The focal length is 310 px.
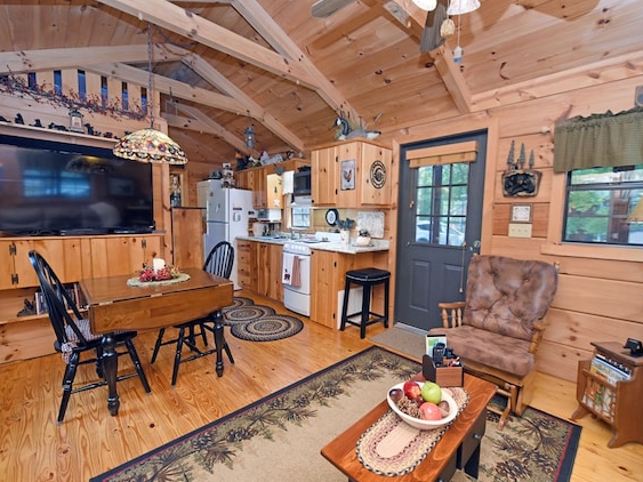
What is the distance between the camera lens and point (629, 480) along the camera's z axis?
1.48m

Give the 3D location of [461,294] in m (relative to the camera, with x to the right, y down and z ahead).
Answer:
(1.44, 0.54, 3.08)

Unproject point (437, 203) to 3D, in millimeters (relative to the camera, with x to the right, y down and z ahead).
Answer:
(1252, -395, 3243)

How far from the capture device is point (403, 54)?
9.21 feet

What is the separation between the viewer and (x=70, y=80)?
120 inches

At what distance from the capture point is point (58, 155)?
2845 millimetres

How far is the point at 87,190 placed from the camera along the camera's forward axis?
300 cm

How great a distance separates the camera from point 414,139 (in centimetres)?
331

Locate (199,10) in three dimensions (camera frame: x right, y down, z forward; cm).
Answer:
(-125, -237, 326)

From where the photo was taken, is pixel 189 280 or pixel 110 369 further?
pixel 189 280

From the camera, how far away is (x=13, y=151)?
105 inches

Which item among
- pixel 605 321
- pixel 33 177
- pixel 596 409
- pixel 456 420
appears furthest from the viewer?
pixel 33 177

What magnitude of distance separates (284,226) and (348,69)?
8.64ft

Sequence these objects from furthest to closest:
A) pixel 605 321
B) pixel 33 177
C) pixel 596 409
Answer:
1. pixel 33 177
2. pixel 605 321
3. pixel 596 409

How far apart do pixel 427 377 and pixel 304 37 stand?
3.24 m

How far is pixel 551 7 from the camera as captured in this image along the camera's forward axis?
2.03m

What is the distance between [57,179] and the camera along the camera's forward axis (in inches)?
112

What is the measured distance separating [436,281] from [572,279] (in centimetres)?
119

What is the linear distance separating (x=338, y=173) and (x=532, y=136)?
1.89m

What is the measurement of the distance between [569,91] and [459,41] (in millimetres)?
934

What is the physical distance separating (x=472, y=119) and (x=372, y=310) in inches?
93.7

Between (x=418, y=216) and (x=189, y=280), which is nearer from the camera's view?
(x=189, y=280)

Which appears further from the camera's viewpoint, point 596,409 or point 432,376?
point 596,409
